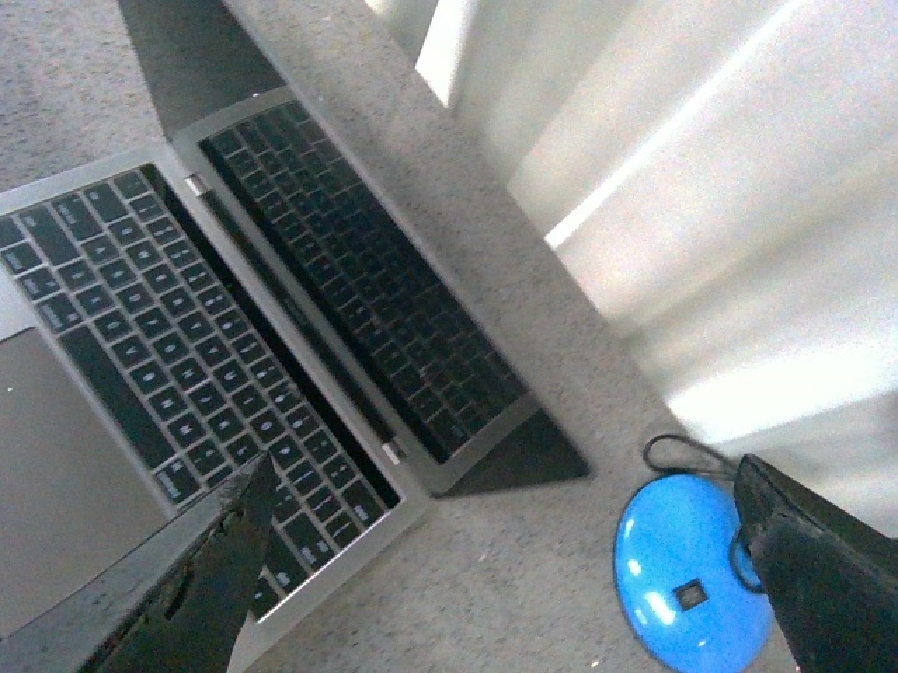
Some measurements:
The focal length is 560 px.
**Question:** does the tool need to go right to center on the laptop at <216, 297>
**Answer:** no

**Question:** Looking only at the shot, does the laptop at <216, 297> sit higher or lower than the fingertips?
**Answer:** higher

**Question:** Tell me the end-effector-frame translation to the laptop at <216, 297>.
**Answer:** 15.3 cm left; 7.9 cm down; 23.7 cm forward

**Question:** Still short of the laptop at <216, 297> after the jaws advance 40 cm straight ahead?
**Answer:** no

